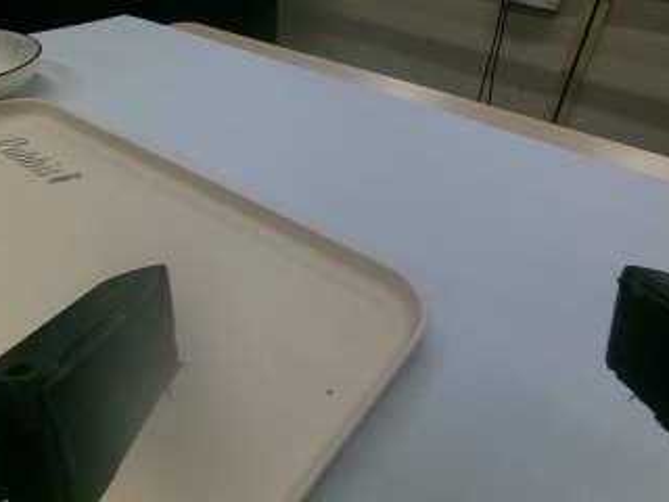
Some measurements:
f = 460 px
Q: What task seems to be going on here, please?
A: Possibly tabletop handling; it's unclear.
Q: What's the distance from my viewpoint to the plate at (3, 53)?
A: 42.5 centimeters.
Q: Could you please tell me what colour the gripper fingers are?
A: The gripper fingers are black or very dark.
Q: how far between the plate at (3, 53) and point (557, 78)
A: 128.9 centimeters.
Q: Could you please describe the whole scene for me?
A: A beige tray with rounded corners and some dark lettering lies on a pale bluish-white table, with part of a white, dark-rimmed dish at the upper left. Two dark gripper fingers reach in from the left and right edges. Behind the table there is a plain wall or panel with dark cords hanging in front of it.
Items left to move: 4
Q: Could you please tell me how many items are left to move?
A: There are 4 items left to move.
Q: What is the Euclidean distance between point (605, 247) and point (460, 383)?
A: 14.4 centimeters.
